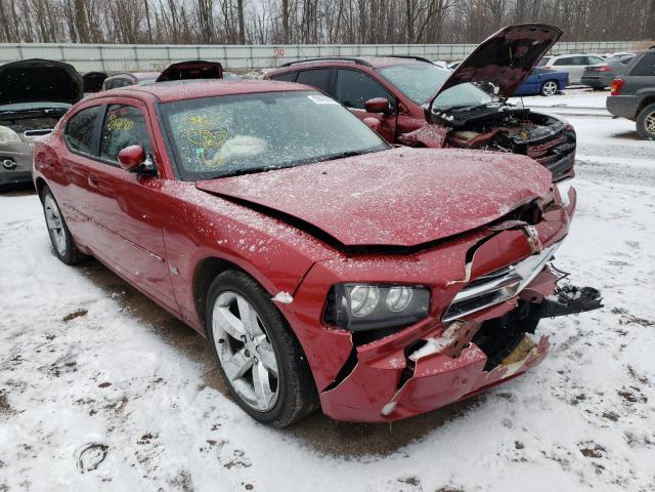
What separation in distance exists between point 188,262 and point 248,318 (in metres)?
0.52

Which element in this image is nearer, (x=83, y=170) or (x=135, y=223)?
(x=135, y=223)

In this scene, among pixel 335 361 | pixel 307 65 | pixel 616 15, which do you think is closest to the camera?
pixel 335 361

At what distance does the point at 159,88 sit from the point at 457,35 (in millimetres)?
52358

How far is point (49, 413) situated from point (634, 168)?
7.88 m

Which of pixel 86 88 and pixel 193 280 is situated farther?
pixel 86 88

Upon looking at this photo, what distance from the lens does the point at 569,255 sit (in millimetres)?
4270

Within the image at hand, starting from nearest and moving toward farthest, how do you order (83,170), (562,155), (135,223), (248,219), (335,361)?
(335,361), (248,219), (135,223), (83,170), (562,155)

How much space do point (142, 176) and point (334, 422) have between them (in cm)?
179

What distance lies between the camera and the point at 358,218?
6.95 feet

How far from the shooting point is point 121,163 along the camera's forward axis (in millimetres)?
2801

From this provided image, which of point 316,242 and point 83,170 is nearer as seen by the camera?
point 316,242

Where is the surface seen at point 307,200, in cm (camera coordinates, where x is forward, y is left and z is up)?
(230, 9, 21)

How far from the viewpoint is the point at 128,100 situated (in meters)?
3.38

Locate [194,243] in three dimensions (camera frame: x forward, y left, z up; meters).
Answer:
(2.51, 0.67, 0.01)

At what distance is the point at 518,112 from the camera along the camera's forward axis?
587cm

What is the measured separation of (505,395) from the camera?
2547 mm

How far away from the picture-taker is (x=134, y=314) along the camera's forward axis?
3680 millimetres

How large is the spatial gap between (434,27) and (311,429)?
45890mm

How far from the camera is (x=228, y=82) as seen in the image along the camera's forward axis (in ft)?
11.9

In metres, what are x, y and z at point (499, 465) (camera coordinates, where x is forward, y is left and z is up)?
(2.12, -0.74, -0.94)

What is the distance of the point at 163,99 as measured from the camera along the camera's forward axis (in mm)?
3146

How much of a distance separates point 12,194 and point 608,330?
828 centimetres
